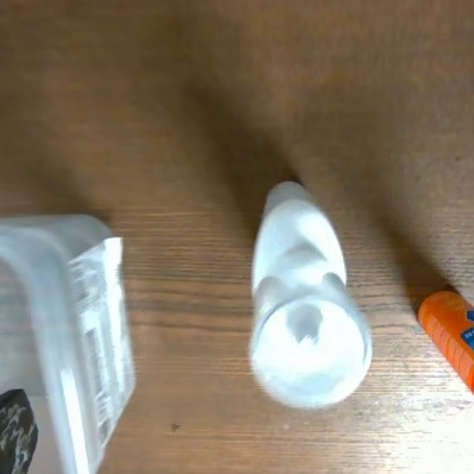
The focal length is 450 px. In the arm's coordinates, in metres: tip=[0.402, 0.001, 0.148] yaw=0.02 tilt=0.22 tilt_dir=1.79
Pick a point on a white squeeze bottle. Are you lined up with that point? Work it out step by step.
White squeeze bottle: pixel (311, 340)
Going straight down, the gripper lands at: (255, 339)
Offset right in the picture ≈ 0.016 m
Offset up in the picture ≈ 0.000 m
Picture right, in the arm's axes = (cos(yaw), sin(yaw)) = (cos(0.02), sin(0.02)) = (1.000, 0.020)
Picture up, in the arm's axes = (-sin(yaw), cos(yaw)) = (-0.020, 1.000)
Move = offset right · picture right + offset up · picture up = 0.016 · (1.000, 0.020) + 0.000 · (-0.020, 1.000) = (0.016, 0.000) m
New position = tip + move = (0.402, 0.001) + (0.016, 0.000) = (0.418, 0.001) m
Distance to move = √(0.016² + 0.000²) = 0.016 m
Lined up (within 0.02 m)? 0.016 < 0.02, so yes
